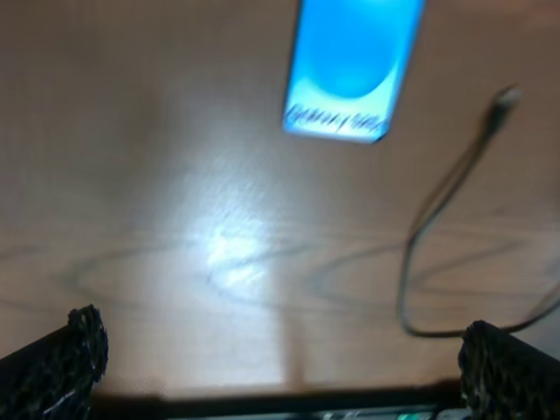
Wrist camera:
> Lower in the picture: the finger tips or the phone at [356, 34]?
the finger tips
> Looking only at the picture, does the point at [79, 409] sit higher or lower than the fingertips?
lower
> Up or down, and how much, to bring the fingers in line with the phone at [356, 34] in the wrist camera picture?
0.067 m up
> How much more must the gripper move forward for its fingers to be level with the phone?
0.186 m
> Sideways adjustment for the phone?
0.046 m to the right
